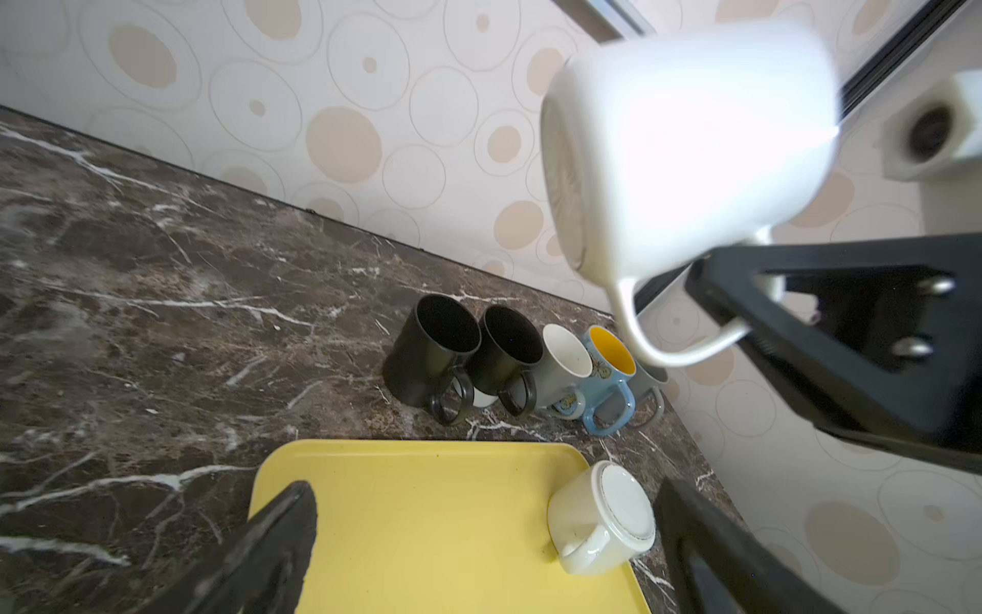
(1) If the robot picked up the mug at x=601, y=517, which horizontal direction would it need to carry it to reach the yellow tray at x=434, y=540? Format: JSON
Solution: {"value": "left"}
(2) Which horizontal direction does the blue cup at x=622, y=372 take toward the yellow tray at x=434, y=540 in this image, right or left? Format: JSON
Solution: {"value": "left"}
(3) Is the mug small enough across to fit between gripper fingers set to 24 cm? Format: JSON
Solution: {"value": true}
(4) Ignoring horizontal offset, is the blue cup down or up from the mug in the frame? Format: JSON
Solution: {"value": "up"}
